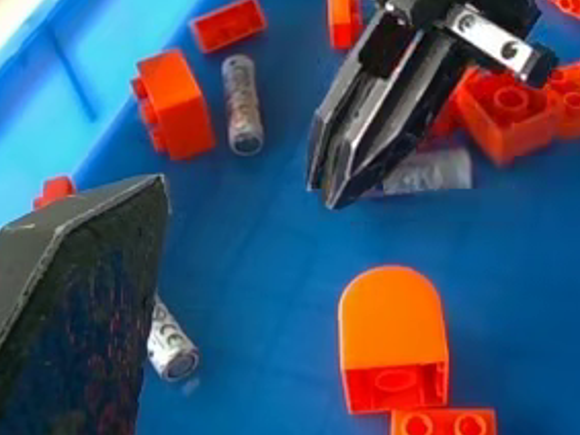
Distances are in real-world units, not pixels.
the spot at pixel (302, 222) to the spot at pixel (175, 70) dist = 7.3 cm
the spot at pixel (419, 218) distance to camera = 28.1 cm
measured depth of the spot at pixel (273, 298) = 27.1 cm
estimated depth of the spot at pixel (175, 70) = 30.1 cm
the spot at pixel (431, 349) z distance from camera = 21.7 cm
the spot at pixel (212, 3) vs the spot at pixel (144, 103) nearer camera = The spot at pixel (144, 103)
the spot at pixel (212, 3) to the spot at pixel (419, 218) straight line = 15.5 cm
